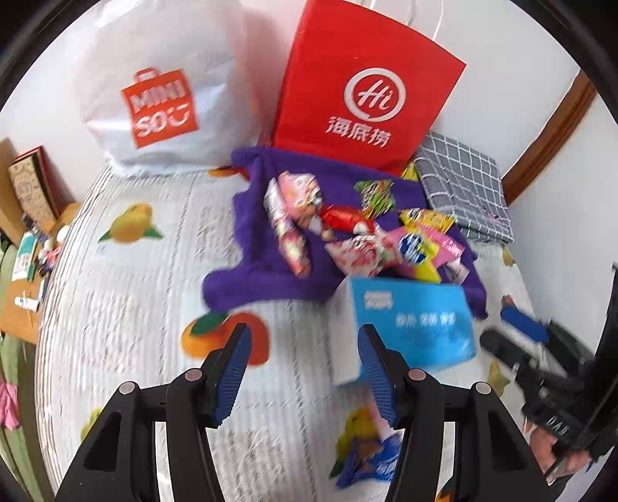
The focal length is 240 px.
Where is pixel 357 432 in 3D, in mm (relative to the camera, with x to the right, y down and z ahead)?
(50, 156, 182)

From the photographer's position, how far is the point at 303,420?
7.10 inches

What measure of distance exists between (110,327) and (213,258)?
13.4cm

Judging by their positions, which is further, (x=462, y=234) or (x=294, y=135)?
(x=462, y=234)

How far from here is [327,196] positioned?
1.089 feet

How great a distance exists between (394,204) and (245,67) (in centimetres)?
28.7

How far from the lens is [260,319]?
0.220m

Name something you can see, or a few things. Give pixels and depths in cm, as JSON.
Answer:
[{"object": "purple cloth", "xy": [262, 278], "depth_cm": 20.1}, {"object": "white plastic bag", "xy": [162, 96], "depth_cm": 17.8}, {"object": "red paper bag", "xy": [367, 92], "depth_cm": 23.8}, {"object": "snack packets", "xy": [359, 240], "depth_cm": 26.7}, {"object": "fruit-print tablecloth", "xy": [128, 309], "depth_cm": 18.4}, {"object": "grey checked fabric box", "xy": [463, 189], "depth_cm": 38.5}]

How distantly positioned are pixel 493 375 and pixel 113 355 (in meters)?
0.485

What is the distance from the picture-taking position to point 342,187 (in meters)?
0.347

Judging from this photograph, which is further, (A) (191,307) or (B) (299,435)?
(A) (191,307)

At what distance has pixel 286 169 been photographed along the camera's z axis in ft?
1.049

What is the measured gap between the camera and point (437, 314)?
20.0cm

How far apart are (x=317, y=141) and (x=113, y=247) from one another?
304mm

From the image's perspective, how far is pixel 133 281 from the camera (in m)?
0.198

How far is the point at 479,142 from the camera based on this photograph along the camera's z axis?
41.1cm

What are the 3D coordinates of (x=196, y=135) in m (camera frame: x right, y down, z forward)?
(-0.130, -0.161, 0.234)

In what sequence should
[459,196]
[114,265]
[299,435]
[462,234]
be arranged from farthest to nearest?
[459,196] > [462,234] > [114,265] > [299,435]
